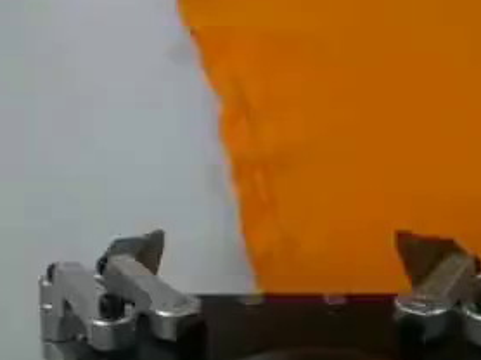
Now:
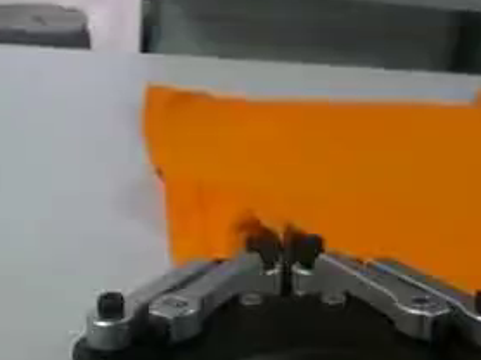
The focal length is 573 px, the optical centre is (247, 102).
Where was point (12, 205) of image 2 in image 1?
[94, 66]
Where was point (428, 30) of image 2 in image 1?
out of view
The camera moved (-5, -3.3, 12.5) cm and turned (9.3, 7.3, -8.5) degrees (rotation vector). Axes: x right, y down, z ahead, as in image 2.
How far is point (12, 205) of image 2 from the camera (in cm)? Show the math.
Same point in image 1: (94, 66)
Lens distortion: small
Without the rotation = (94, 66) rotated by (-9.3, -7.3, 8.5) degrees = (13, 131)
Parallax in y = 131 - 205 = -74 px
Pixels from centre = 131 - 102 = 29 px
Depth = (focal length × move down - pixels from centre × move ahead) / parallax = (573 × (-3.3) - 29 × 12.5) / (-74) = (-1890.9 - 362.5) / (-74) = -2253.4 / (-74) = 30.5 cm
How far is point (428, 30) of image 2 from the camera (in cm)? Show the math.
Same point in image 1: out of view, so can't triangulate
Estimated depth ≈ 168.1 cm
